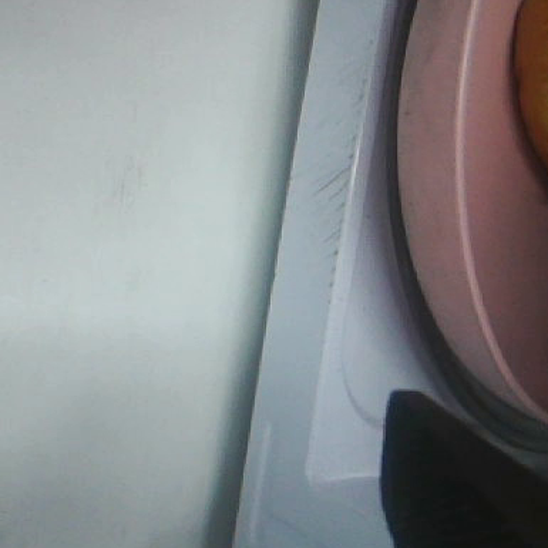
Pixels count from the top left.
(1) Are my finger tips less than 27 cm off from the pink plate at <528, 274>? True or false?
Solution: True
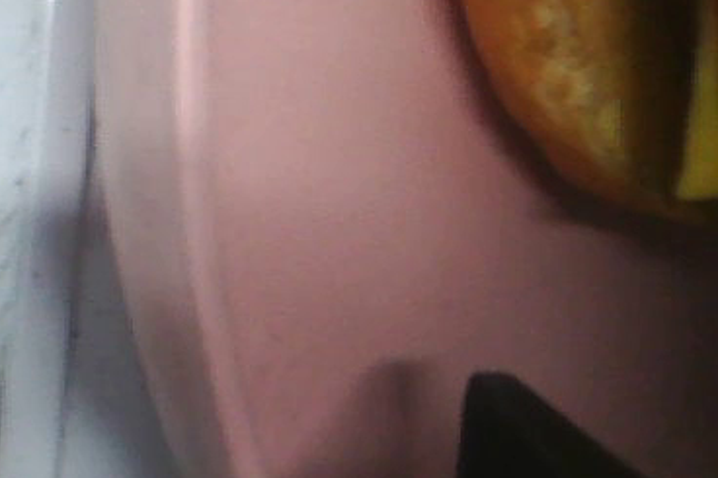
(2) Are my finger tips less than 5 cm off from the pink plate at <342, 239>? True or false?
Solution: True
